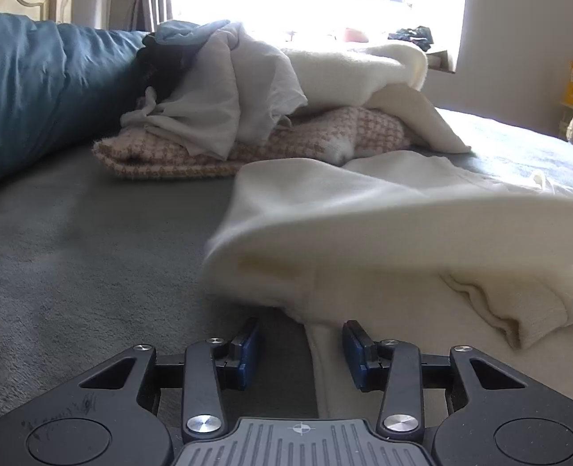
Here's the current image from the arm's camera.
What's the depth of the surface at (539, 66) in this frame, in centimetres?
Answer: 123.4 cm.
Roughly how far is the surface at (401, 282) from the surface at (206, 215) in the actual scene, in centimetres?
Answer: 15.5 cm.
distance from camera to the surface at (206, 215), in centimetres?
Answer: 25.5 cm.
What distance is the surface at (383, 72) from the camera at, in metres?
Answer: 0.356 m.
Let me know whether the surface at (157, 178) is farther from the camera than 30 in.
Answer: No.
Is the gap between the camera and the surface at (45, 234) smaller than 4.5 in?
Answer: No.
